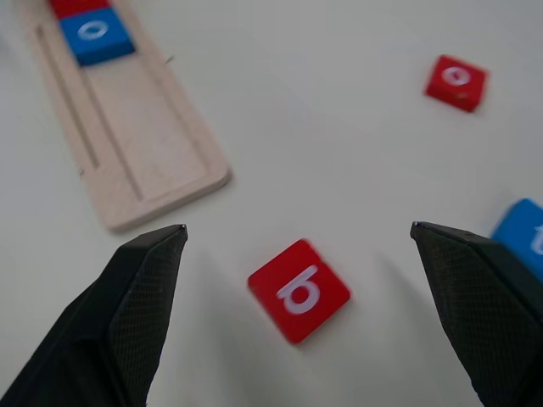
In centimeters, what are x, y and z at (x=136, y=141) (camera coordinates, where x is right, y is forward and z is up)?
(-6.4, 16.4, 3.0)

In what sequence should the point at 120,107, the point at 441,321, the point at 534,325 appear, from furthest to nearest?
the point at 120,107
the point at 441,321
the point at 534,325

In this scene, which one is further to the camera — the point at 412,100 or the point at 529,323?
the point at 412,100

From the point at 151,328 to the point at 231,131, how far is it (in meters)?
0.122

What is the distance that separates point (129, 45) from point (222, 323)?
158 mm

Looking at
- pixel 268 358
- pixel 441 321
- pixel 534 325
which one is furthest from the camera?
pixel 268 358

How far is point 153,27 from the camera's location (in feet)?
0.667

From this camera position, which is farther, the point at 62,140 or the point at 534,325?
the point at 62,140

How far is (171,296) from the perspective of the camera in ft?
0.297

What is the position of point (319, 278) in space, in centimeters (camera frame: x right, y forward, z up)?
(2.1, 13.5, -3.1)

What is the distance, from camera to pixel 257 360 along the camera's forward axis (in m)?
0.126

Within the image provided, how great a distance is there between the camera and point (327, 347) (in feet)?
0.428

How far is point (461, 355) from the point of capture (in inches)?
3.08

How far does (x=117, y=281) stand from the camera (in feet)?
0.215

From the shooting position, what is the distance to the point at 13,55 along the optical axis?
181mm

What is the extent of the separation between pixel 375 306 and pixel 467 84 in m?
0.148

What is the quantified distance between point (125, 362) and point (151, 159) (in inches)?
4.52

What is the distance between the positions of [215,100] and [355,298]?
125mm

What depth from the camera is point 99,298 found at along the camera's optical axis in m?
0.062

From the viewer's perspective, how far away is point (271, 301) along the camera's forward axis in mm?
129

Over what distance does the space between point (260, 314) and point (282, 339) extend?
0.51 inches

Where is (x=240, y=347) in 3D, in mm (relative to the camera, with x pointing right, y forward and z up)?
(-10, 127, -55)
